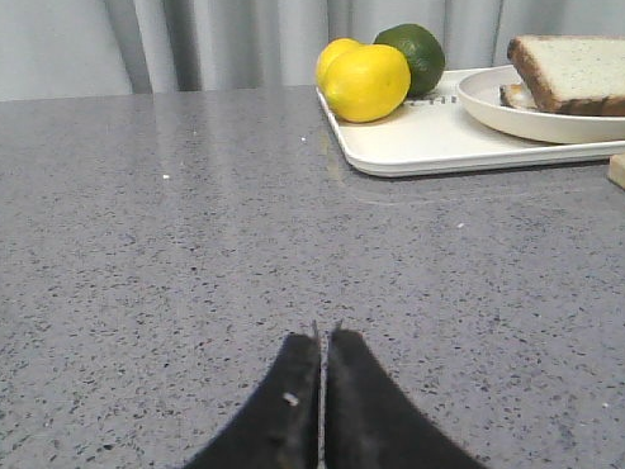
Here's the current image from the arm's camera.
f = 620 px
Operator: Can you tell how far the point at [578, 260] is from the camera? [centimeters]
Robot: The point at [578, 260] sits about 30.6cm away.
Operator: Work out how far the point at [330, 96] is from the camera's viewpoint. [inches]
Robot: It's roughly 20.5in from the lens.
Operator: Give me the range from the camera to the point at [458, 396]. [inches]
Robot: About 8.7in.
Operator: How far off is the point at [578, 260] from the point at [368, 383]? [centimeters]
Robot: Somewhere around 24.3cm.
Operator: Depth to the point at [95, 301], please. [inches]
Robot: 11.7in, roughly.
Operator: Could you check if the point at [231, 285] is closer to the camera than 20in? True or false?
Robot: true
